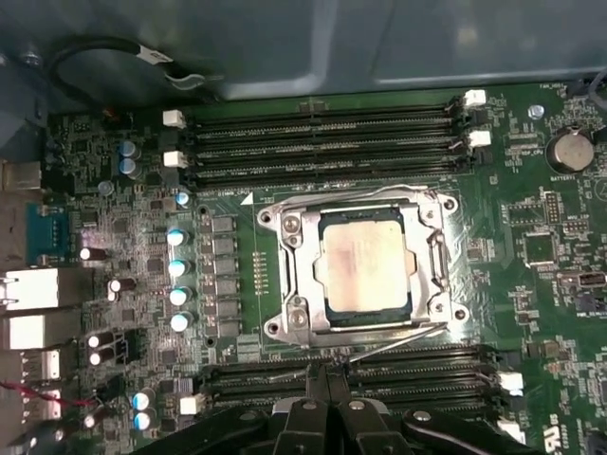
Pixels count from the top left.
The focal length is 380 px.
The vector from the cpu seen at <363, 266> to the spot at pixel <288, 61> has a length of 10.2 cm.
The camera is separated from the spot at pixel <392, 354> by 18.5 cm.
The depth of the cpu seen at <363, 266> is 18.3 cm.
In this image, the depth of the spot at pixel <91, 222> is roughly 19.1 cm.
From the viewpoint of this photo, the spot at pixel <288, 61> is 17.1 cm away.
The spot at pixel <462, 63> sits 17.8 cm from the camera.
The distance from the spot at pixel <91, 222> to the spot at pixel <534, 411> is 24.3 cm.
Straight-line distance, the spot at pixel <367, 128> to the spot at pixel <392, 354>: 11.5 cm.
